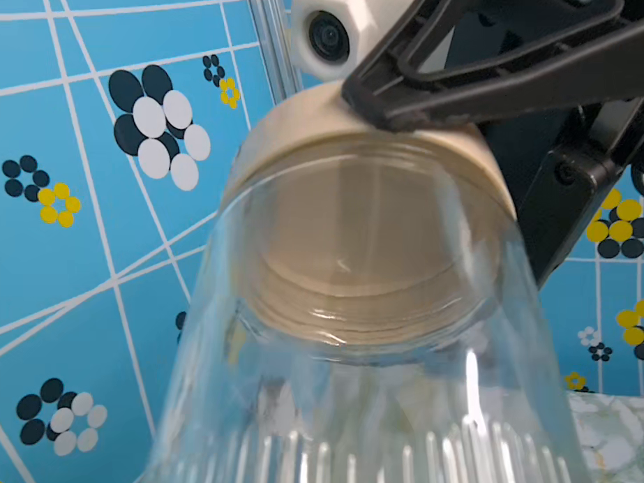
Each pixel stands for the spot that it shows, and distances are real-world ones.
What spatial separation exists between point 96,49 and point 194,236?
211 mm

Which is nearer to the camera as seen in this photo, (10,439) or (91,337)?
(10,439)

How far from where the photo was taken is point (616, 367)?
2.198 ft

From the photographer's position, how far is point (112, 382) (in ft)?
1.62

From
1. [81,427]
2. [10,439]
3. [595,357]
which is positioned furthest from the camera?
[595,357]

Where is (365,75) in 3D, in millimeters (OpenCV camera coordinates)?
(10, -35, 108)

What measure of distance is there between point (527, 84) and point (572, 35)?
0.02 metres

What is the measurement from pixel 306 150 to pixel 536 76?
0.05m

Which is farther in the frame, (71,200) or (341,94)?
(71,200)

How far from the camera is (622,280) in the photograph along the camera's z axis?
62.1 centimetres

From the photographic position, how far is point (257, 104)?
2.327ft

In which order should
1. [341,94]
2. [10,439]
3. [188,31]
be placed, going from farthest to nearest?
[188,31] > [10,439] > [341,94]

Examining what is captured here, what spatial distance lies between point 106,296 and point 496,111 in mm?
471

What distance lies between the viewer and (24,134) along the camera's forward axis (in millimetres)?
432

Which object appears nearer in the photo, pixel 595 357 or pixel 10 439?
pixel 10 439

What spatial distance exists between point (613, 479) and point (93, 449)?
1.916 feet

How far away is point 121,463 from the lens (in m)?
0.50

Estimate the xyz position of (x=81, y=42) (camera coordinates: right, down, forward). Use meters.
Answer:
(-0.228, -0.178, 0.481)

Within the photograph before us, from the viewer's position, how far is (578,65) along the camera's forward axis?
0.341ft

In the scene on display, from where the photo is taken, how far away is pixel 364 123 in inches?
4.17

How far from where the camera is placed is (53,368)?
0.44 m

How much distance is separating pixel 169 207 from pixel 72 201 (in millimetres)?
117

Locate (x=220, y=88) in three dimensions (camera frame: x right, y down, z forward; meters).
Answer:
(-0.130, -0.188, 0.643)
